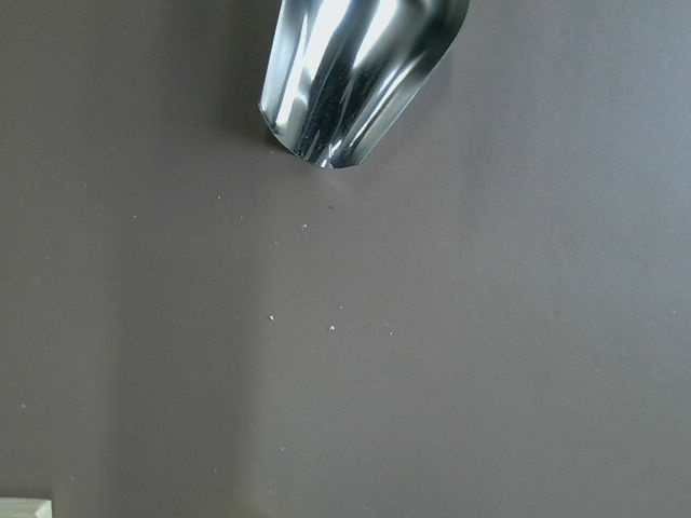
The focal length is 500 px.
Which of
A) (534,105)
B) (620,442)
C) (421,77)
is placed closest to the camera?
(421,77)

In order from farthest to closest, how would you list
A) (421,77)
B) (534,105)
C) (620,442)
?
(620,442) → (534,105) → (421,77)

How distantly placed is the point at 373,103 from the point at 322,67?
3.6 centimetres

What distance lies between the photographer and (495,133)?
0.313 metres

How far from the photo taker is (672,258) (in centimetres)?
32.2

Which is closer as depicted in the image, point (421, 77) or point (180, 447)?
point (421, 77)

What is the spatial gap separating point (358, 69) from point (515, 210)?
131 millimetres

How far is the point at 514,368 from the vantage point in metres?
0.327

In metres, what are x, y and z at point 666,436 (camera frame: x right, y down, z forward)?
(0.214, 0.120, 0.332)

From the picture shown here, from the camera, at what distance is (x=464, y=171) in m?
0.315

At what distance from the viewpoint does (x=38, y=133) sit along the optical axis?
1.021 ft

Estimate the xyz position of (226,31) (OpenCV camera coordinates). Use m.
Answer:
(-0.074, -0.139, 0.307)

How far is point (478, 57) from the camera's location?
30.9 cm

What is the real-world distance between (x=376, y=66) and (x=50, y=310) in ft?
0.837

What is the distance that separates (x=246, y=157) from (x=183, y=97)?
53mm

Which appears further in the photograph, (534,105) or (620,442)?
(620,442)

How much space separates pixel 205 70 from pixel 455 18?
0.498 ft

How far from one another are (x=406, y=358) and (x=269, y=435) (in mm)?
104

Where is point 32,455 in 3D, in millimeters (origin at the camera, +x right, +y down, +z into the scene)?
(-208, 132, 329)

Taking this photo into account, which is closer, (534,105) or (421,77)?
(421,77)

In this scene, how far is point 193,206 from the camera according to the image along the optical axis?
31.6cm

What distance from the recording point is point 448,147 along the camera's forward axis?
31.4 cm

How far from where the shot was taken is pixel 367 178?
31.5 centimetres
